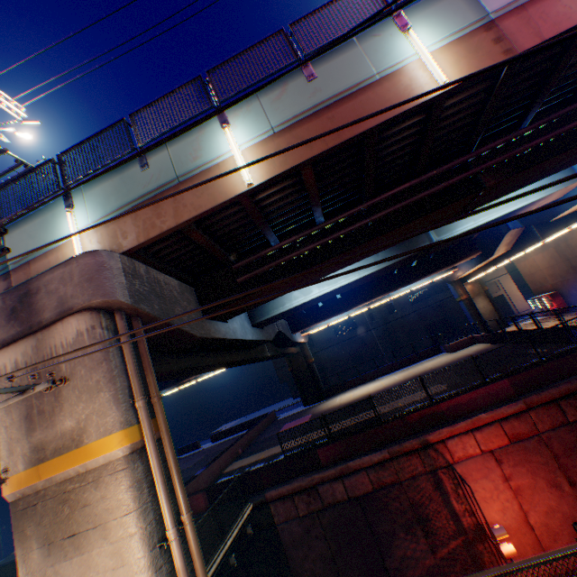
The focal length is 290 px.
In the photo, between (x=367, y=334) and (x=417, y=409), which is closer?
(x=417, y=409)

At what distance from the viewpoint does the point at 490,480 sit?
1195 cm

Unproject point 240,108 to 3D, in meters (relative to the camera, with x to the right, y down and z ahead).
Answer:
(-1.28, -4.78, 7.66)

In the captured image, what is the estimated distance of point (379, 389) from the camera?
26.9 metres

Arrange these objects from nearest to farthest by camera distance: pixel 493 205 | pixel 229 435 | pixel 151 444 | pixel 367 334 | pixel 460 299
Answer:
pixel 493 205
pixel 151 444
pixel 460 299
pixel 229 435
pixel 367 334

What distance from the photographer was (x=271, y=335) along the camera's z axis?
19.0m

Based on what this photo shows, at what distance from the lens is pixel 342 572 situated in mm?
12406

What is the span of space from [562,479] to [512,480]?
1771 millimetres

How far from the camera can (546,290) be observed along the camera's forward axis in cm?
2847

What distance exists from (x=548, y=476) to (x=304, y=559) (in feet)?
35.4

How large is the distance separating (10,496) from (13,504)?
0.19 metres

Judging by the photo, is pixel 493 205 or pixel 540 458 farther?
pixel 540 458

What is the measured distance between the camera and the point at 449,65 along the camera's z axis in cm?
672

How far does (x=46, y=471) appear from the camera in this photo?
6074mm

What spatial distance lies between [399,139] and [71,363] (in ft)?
32.7

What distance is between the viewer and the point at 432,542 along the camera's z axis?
11961mm

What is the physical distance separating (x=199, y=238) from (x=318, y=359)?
40822mm

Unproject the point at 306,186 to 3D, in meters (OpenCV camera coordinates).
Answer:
(0.51, -2.82, 7.96)

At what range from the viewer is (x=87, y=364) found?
636cm

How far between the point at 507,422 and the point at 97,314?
51.0ft

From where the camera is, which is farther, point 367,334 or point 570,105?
point 367,334

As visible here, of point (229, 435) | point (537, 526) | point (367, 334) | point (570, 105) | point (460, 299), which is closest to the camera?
point (570, 105)

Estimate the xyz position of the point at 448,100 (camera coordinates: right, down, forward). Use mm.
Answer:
(4158, -4884, 7496)
